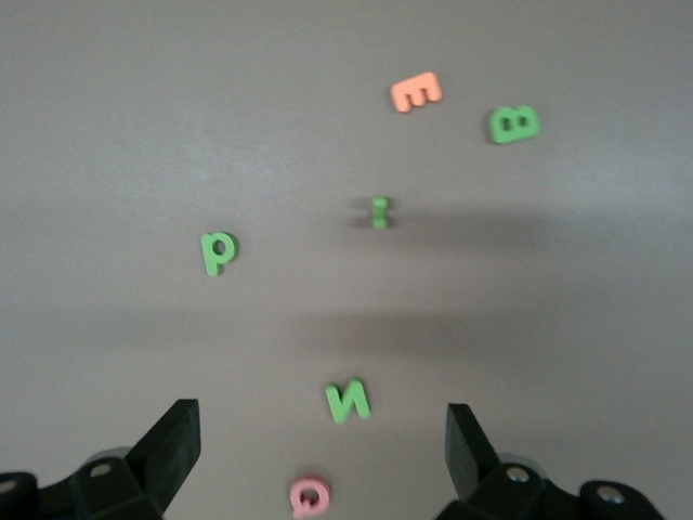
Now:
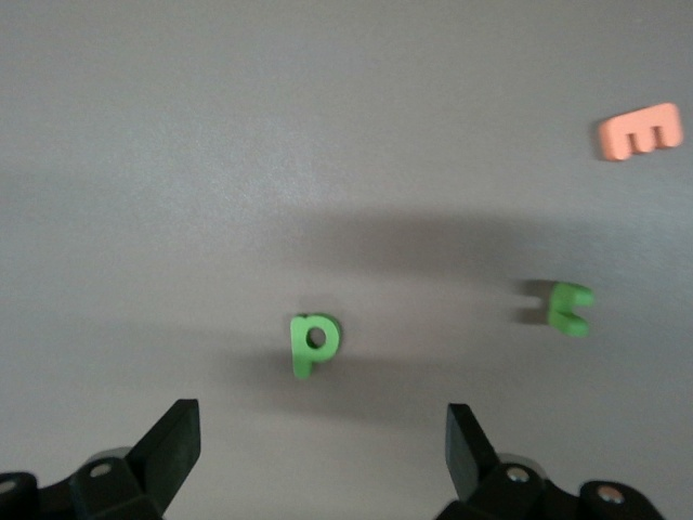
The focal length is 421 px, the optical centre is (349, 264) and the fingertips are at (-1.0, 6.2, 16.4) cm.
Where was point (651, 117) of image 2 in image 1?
[419, 82]
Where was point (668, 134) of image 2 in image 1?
[432, 93]
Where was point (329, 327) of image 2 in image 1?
[226, 239]
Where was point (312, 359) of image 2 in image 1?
[218, 261]
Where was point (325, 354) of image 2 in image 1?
[227, 257]
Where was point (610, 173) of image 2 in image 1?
[400, 121]
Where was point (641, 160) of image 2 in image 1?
[418, 111]
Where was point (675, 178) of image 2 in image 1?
[443, 121]
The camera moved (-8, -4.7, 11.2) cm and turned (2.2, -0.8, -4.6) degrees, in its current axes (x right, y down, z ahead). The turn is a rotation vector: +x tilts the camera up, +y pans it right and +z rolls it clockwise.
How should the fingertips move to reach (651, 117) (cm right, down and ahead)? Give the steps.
Same point in image 1: (419, 82)
Lens distortion: small
Corrected for the turn = (419, 82) rotated by (-2.2, 0.8, 4.6) degrees = (437, 107)
Shift in x = 437 - 651 = -214 px
Pixels from centre = 437 - 349 = 88 px
Depth = (focal length * move right - pixels from centre * move ahead) / shift = (421 * (-8) - 88 * 11.2) / (-214) = (-3368 - 985.6) / (-214) = -4353.6 / (-214) = 20.3 cm
Right of the camera ≈ 14.7 cm
Down from the camera ≈ -7.2 cm
Offset = (right, down, depth) - fingertips = (14.7, -7.2, 20.3) - (-1.0, 6.2, 16.4) = (15.7, -13.4, 3.9) cm
Would the fingertips close on that exact spot? no
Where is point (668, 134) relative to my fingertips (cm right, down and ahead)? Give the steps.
Same point in image 1: (432, 93)
Lens distortion: small
Corrected for the turn = (432, 93) rotated by (-2.2, 0.8, 4.6) degrees = (450, 118)
Shift in x = 450 - 668 = -218 px
Pixels from centre = 450 - 349 = 101 px
Depth = (focal length * move right - pixels from centre * move ahead) / shift = (421 * (-8) - 101 * 11.2) / (-218) = (-3368 - 1131.2) / (-218) = -4499.2 / (-218) = 20.6 cm
Right of the camera ≈ 15.8 cm
Down from the camera ≈ -6.4 cm
Offset = (right, down, depth) - fingertips = (15.8, -6.4, 20.6) - (-1.0, 6.2, 16.4) = (16.8, -12.6, 4.2) cm
Would the fingertips close on that exact spot? no
